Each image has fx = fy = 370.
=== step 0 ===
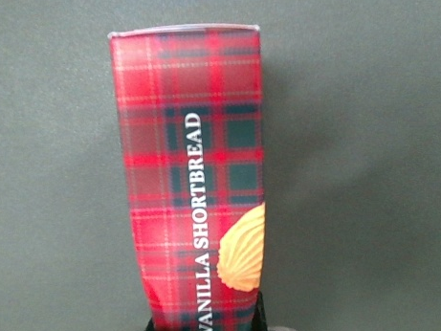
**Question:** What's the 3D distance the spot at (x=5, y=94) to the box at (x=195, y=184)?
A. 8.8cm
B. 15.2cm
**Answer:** B. 15.2cm

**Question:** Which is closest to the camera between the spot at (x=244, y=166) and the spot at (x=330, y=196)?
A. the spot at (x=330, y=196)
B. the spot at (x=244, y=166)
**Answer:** B. the spot at (x=244, y=166)

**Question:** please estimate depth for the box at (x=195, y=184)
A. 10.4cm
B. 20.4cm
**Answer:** A. 10.4cm

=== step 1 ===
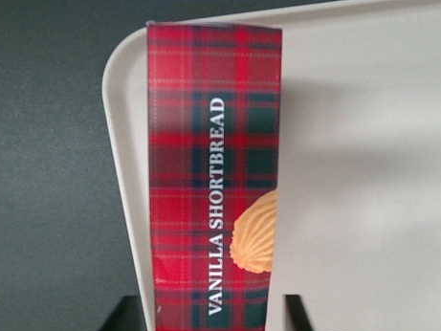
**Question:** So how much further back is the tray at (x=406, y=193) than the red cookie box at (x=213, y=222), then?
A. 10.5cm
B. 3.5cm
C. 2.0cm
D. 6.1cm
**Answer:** A. 10.5cm

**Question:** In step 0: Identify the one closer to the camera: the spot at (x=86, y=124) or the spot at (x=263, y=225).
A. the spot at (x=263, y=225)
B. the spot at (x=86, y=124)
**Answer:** A. the spot at (x=263, y=225)

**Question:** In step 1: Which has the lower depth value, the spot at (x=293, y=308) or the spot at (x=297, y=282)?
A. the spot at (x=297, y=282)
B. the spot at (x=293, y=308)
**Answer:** B. the spot at (x=293, y=308)

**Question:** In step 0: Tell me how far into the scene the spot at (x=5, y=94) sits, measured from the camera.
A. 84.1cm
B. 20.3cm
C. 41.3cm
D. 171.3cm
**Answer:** B. 20.3cm

